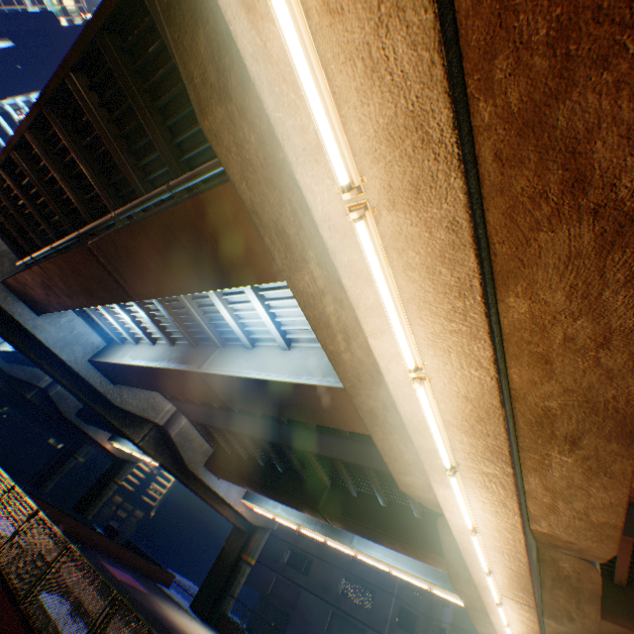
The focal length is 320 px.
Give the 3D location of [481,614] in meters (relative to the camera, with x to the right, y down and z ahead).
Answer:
(7.18, 12.96, 13.80)

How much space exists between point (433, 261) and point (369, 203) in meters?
0.84

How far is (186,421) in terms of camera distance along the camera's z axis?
891 inches

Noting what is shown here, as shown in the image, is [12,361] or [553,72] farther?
[12,361]

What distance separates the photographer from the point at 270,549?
37.8 m

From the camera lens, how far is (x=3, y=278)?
15250 millimetres

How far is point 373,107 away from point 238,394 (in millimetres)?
10761

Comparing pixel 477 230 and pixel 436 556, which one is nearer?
pixel 477 230

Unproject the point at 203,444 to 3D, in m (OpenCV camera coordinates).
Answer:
(-8.47, 9.51, 23.67)

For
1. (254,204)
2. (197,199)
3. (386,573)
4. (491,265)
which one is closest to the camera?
(491,265)

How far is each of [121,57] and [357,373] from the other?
8.13 meters

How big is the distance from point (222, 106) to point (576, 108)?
3.47 meters

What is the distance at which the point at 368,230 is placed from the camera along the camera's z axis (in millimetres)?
3205

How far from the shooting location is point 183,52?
3.68 meters

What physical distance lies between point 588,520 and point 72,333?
72.0 ft

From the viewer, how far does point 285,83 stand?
266 centimetres

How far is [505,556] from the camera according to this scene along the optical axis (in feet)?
23.2

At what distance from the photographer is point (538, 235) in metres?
3.14

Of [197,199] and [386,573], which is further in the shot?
[386,573]

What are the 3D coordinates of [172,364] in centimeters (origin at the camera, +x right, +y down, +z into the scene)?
(-601, 196, 1323)

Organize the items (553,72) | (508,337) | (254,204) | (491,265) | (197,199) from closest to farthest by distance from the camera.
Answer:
1. (553,72)
2. (491,265)
3. (508,337)
4. (254,204)
5. (197,199)

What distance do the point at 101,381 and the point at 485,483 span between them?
2018 cm

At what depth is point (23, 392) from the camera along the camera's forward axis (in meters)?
36.2
